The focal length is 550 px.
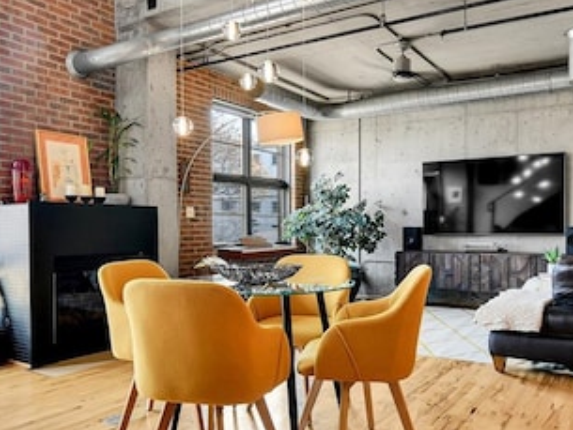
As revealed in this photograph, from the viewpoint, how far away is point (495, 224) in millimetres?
7448

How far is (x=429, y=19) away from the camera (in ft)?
18.3

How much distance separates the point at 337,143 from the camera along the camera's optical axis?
885 cm

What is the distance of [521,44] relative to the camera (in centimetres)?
641

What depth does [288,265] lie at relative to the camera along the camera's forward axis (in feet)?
10.1

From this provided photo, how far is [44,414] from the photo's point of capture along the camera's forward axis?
3.15 metres

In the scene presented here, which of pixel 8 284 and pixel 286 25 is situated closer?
pixel 8 284

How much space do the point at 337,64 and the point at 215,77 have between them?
1.59 metres

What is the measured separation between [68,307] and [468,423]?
3.25 m

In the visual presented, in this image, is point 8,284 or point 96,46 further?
point 96,46

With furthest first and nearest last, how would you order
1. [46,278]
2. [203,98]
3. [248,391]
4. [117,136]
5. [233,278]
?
[203,98]
[117,136]
[46,278]
[233,278]
[248,391]

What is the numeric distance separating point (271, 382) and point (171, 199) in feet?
11.6

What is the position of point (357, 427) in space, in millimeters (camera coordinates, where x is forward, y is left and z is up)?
(2892, -390, -1157)

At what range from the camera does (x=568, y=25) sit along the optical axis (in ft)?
19.0

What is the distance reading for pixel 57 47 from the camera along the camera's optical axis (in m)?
5.04

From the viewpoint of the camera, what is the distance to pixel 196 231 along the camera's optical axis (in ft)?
21.3

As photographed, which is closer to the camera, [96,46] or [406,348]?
[406,348]

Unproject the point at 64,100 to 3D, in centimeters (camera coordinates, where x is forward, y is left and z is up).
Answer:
(510, 201, 103)

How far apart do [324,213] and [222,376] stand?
5.52m

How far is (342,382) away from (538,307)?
2.15 metres

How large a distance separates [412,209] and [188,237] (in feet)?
11.7

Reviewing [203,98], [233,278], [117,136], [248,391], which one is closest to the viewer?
[248,391]

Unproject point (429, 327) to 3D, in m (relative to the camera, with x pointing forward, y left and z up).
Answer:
(5.80, -1.55, -1.23)
